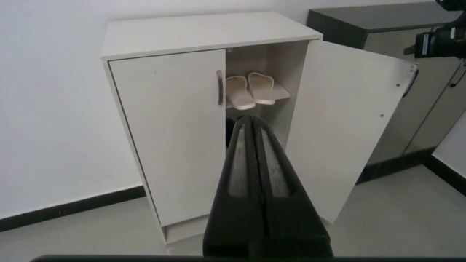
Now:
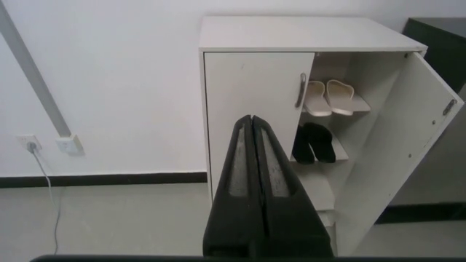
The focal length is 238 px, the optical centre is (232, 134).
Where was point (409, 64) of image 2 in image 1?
[312, 50]
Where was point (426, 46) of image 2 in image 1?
[321, 34]
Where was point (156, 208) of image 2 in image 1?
[99, 235]
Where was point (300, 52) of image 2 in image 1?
[210, 49]
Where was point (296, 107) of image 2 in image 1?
[219, 104]
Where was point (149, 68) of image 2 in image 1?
[57, 84]
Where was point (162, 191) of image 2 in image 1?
[103, 215]
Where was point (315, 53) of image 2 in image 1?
[226, 49]
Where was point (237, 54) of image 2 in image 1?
[145, 59]
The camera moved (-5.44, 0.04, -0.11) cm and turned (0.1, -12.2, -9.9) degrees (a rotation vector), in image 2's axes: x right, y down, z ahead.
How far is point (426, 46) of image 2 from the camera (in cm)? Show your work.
Same point in image 1: (321, 34)
Lens distortion: small
Without the rotation = (321, 34) rotated by (-0.1, 12.2, 9.9) degrees = (403, 46)
Shift in x = 403 - 426 = -23 px
Pixels from centre = 403 - 232 = 171 px
Depth = (focal length * move right - pixels from centre * move ahead) / shift = (238 * (-5.44) - 171 * (-0.11)) / (-23) = (-1294.72 - (-18.81)) / (-23) = -1275.91 / (-23) = 55.5 cm
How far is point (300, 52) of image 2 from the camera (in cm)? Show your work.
Same point in image 1: (210, 49)
Lens distortion: small
Without the rotation = (210, 49) rotated by (-0.1, 12.2, 9.9) degrees = (276, 51)
Shift in x = 276 - 300 = -24 px
Pixels from centre = 276 - 232 = 44 px
Depth = (focal length * move right - pixels from centre * move ahead) / shift = (238 * (-5.44) - 44 * (-0.11)) / (-24) = (-1294.72 - (-4.84)) / (-24) = -1289.88 / (-24) = 53.7 cm
